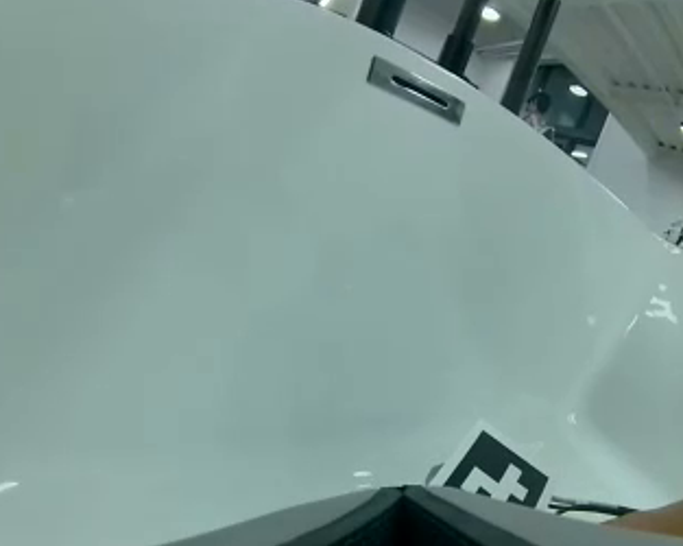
(1) Estimate depth: pixel (319, 134). Spell it out.
Solution: Twenty-eight centimetres.
(2) Guess how far pixel (228, 208) is from the lens. Spell it out.
Solution: Twenty-seven centimetres.
(3) Estimate depth: pixel (149, 84). Spell it out.
Solution: Twenty-two centimetres.
(4) what is distance between pixel (149, 84) and pixel (129, 477)
Spell it out.
Solution: Thirty-six centimetres.
(5) In terms of distance to the camera, which is greater: pixel (631, 62) or pixel (129, 477)?
Solution: Pixel (631, 62).
